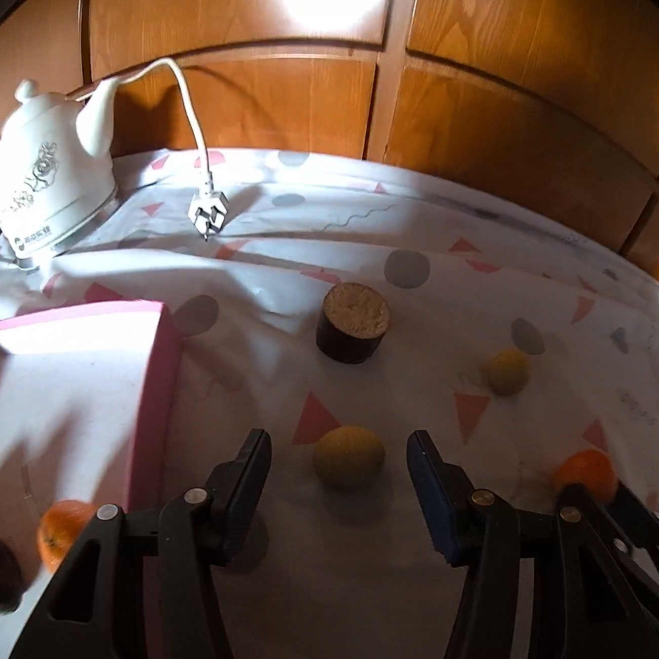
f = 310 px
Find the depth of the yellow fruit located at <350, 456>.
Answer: 11.7 cm
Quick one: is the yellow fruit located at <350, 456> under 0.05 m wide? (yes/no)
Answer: Yes
